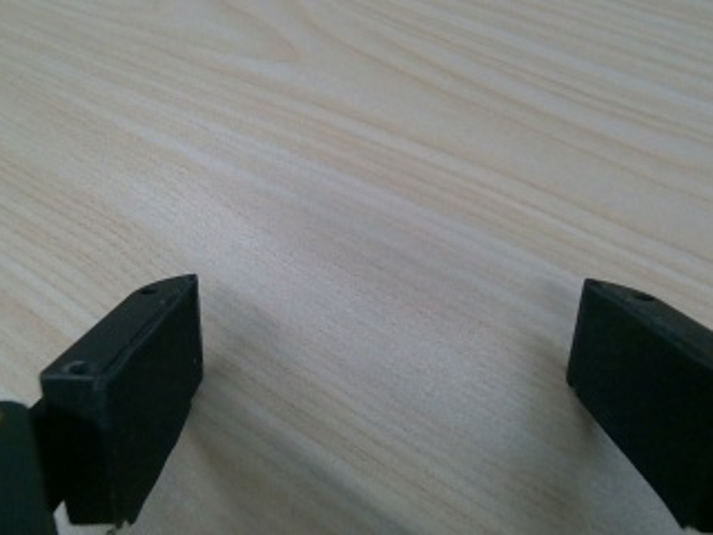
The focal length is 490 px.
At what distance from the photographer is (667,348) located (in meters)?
0.068

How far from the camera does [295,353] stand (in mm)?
107

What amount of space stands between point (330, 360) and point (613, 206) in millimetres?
85

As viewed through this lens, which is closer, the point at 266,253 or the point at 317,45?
the point at 266,253

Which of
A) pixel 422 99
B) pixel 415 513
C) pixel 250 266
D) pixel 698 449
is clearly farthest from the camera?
pixel 422 99

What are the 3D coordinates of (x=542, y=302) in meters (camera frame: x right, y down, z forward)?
(0.044, 0.008, 0.116)

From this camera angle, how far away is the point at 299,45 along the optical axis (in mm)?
156

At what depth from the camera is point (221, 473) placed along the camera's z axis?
0.095m

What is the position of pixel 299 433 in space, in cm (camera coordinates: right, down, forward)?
(-1.2, 3.4, 9.9)

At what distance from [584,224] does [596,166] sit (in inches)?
0.81

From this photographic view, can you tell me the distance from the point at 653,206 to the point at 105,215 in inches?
5.64

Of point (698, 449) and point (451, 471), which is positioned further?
point (451, 471)

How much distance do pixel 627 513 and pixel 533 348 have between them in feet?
0.116

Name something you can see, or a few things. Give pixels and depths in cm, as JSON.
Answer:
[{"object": "light wood grain", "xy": [379, 168], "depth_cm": 13.3}]

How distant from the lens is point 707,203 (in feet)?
0.429

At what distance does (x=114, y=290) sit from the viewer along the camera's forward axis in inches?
4.43

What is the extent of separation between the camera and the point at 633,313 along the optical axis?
75 mm

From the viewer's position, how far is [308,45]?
0.156m
